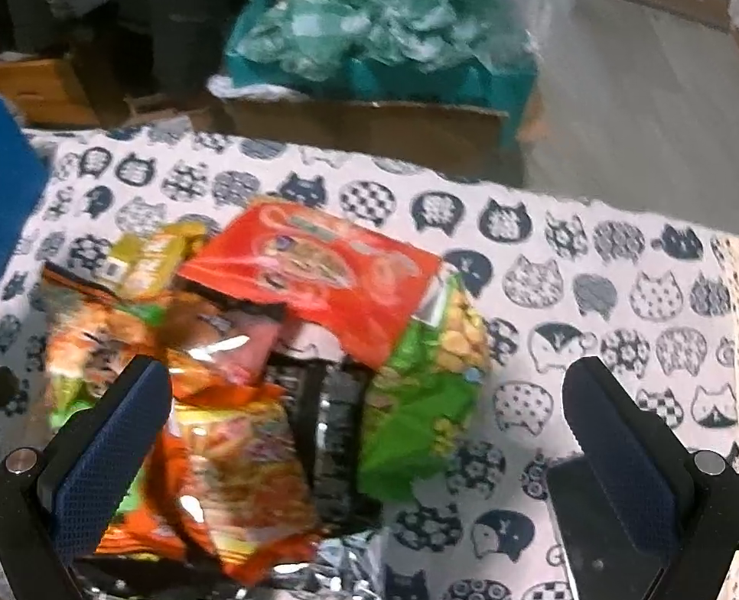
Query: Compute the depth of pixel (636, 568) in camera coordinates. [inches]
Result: 8.9 inches
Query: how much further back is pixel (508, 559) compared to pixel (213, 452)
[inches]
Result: 2.0 inches
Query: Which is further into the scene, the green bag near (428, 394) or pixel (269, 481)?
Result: the green bag near (428, 394)
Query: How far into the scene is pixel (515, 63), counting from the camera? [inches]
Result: 16.8 inches
